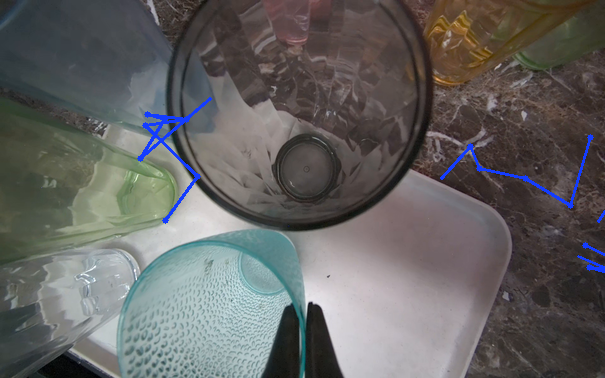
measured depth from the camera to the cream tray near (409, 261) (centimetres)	19.4
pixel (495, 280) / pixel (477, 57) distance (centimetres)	17.0
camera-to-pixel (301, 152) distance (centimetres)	20.6
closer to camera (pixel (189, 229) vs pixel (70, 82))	pixel (70, 82)
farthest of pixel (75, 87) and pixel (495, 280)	pixel (495, 280)
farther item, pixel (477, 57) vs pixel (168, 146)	pixel (168, 146)
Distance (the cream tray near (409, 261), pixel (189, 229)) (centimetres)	21.0
